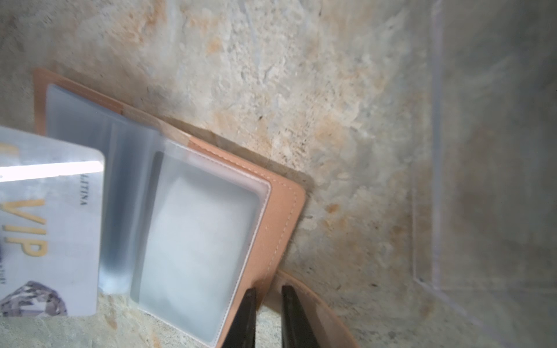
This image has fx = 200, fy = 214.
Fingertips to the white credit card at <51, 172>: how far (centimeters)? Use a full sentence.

The gap from the gripper tips to the white credit card at <51, 172> is around 10.4 centimeters.

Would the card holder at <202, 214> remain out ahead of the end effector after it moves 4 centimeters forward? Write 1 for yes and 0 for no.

0

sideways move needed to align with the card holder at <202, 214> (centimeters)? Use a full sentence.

To line the gripper up with the card holder at <202, 214>, it needs to move 3.5 centimeters left.

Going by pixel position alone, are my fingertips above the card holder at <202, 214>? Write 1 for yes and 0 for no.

0.

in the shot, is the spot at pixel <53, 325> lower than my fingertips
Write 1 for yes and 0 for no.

1.

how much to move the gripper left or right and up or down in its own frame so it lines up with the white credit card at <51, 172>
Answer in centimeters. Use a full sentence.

It's 8.7 centimeters left and 5.8 centimeters up in the gripper's frame.

